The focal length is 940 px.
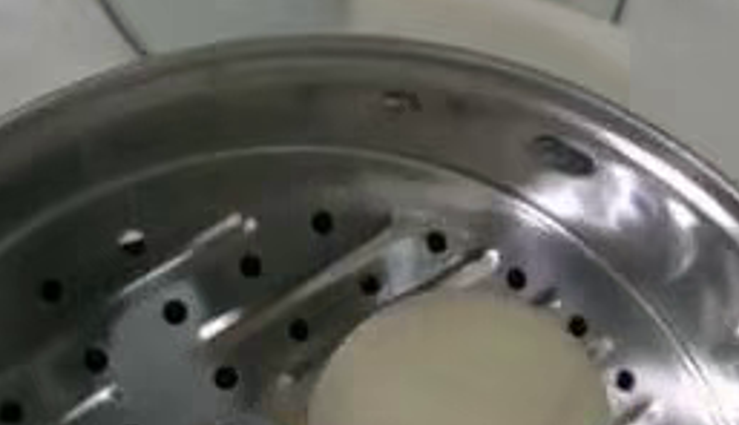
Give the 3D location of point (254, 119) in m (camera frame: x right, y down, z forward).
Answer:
(-0.029, -0.023, 0.239)

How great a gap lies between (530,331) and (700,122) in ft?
0.97

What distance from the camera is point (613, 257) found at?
0.874ft

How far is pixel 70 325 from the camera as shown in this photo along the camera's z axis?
10.09 inches

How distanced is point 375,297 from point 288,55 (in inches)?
3.54

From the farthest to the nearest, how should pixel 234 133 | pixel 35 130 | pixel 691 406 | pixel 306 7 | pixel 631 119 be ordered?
pixel 306 7 > pixel 691 406 > pixel 234 133 > pixel 631 119 > pixel 35 130

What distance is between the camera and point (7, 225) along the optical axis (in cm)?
23.3

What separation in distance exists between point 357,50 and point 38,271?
10.7 cm

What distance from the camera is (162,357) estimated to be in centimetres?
25.9

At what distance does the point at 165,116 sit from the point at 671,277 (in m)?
0.14

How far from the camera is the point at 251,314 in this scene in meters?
0.27

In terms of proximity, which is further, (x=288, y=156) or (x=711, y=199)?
(x=288, y=156)

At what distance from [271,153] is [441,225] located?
0.06 m

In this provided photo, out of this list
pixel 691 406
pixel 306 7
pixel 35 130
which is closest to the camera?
pixel 35 130

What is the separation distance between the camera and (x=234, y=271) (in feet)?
0.88

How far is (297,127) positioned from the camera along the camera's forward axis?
0.829ft

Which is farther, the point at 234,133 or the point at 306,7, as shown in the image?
the point at 306,7

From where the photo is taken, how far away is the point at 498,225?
0.28 m

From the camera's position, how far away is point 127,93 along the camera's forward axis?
20.2 cm

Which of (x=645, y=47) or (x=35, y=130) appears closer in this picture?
(x=35, y=130)

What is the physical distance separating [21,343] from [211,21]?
217 millimetres

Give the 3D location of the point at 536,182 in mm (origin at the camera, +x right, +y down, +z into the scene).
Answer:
(46, -8, 259)

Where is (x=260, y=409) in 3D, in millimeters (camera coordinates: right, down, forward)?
(-30, 55, 262)
